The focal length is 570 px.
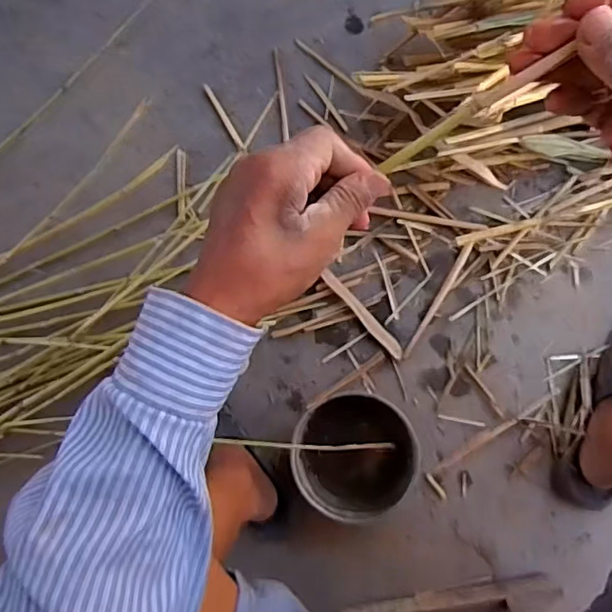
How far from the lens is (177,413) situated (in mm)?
290

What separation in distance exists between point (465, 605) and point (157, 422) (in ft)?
2.067

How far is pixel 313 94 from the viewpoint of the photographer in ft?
2.759

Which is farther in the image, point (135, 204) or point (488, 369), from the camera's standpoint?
point (135, 204)

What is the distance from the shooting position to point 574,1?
0.909 feet

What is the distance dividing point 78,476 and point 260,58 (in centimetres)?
72.5

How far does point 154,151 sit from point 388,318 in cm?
43.3

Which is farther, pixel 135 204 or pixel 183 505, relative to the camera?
pixel 135 204

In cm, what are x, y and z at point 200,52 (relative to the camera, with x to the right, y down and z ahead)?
(-16.4, -39.3, 88.9)

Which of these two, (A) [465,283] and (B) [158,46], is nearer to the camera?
(A) [465,283]

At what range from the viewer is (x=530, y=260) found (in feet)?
2.590

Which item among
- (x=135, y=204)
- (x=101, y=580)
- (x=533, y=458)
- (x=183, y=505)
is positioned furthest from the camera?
(x=135, y=204)

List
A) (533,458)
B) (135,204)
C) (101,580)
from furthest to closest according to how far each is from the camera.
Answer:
(135,204)
(533,458)
(101,580)

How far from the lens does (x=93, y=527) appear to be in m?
0.284

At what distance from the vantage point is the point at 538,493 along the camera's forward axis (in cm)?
76.8

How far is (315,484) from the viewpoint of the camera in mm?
764

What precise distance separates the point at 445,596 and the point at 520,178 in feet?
1.893

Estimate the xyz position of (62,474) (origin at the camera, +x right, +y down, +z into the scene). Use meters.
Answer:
(-0.123, 0.085, 0.291)

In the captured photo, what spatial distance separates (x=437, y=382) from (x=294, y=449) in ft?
0.719

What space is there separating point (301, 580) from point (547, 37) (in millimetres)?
721

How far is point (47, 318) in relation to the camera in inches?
34.73

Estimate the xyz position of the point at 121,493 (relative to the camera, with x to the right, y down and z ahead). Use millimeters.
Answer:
(-93, 94, 288)

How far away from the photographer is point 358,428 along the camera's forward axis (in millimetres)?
770
